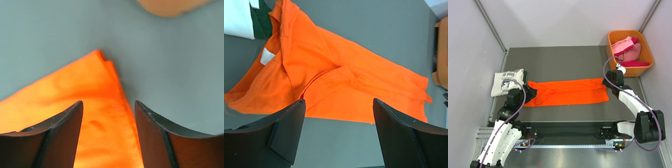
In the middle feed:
the orange t-shirt at (340, 73) vs the dark green cloth at (262, 21) gripper proximity = orange t-shirt
fingertip-to-white label at (267, 56) lateral offset (inches; count left as positive) = +4.8
camera depth of the white label at (267, 56) (inches) = 9.2
